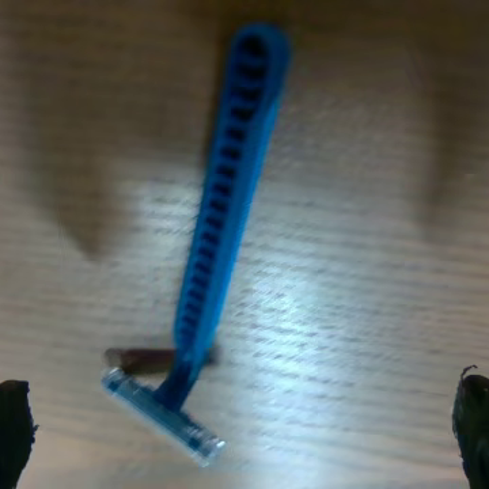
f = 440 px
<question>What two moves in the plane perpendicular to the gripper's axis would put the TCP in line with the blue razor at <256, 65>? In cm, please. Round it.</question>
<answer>1 to the right, 7 up</answer>
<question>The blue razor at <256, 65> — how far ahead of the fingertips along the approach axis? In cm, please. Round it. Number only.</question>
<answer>3</answer>
